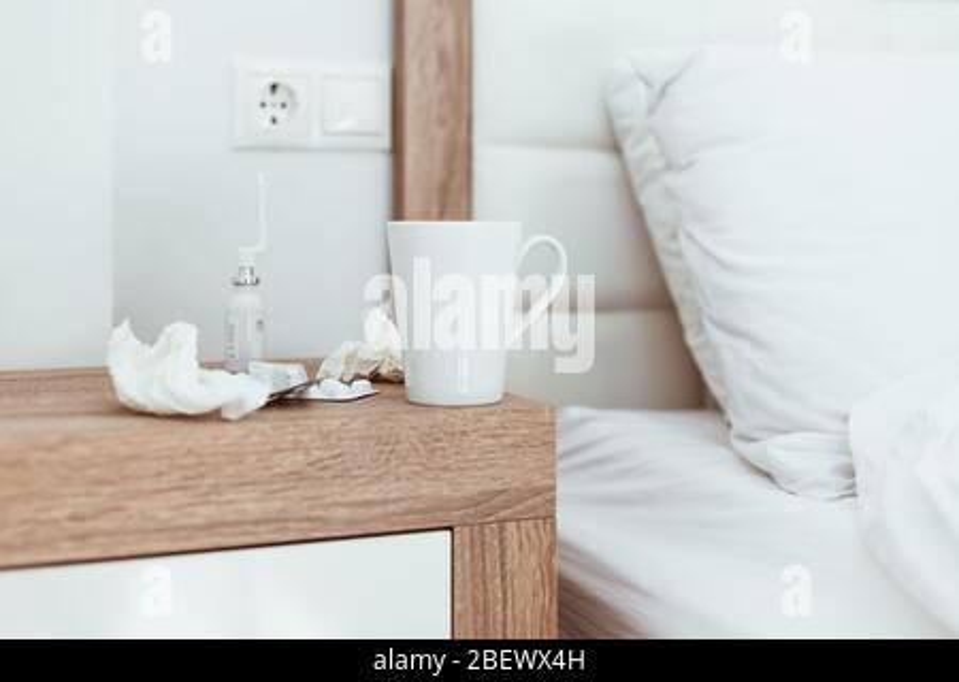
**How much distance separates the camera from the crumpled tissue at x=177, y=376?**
It's 1.06 metres away.

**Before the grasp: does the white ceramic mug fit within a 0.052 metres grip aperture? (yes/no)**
No.

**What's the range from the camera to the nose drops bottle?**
1.26 metres.

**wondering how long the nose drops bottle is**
Roughly 0.14 metres.

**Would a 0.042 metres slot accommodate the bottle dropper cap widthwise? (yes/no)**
Yes.

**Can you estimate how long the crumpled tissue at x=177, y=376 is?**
Probably 0.10 metres.

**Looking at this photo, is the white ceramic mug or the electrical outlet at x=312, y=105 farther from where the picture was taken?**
The electrical outlet is farther.

